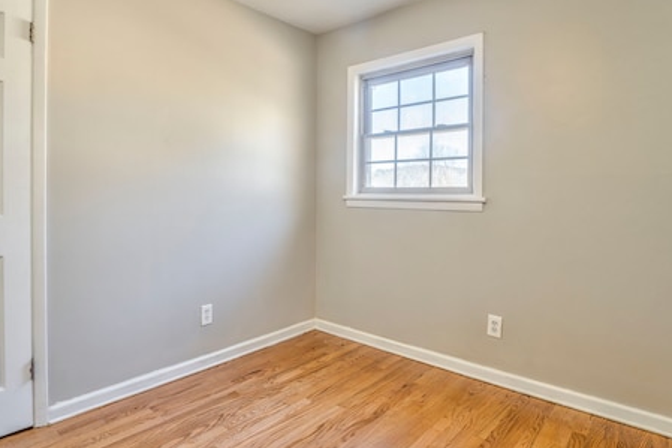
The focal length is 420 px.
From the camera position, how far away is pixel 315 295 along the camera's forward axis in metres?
3.60

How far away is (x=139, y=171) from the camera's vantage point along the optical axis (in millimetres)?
2324

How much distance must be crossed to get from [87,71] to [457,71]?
2236 mm

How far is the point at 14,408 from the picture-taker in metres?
1.88

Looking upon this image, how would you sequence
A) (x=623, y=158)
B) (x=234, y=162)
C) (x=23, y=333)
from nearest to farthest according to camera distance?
(x=23, y=333), (x=623, y=158), (x=234, y=162)

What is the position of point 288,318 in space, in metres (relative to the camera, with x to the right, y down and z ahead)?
(-0.40, 0.76, 3.36)

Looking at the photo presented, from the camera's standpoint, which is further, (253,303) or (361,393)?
(253,303)

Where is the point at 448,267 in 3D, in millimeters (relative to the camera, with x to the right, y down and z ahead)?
(731, 287, 2846)

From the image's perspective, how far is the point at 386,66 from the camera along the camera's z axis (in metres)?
3.07

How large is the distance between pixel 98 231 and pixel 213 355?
113 centimetres

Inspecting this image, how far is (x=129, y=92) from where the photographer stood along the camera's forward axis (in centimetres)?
225

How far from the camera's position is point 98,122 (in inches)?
83.6

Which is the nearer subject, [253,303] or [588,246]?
[588,246]

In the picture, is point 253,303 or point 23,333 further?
point 253,303

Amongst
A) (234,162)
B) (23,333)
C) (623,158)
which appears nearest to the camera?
(23,333)

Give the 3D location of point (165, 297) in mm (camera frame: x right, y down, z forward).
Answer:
(-1051, 449, 2485)

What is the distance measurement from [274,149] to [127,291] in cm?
148

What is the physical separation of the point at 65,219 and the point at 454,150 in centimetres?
237

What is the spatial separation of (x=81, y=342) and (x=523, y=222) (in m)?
2.55

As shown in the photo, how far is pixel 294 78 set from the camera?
3.29 metres

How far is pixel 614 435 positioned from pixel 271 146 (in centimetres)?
264

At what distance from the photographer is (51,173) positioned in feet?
6.43

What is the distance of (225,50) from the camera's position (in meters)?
2.75
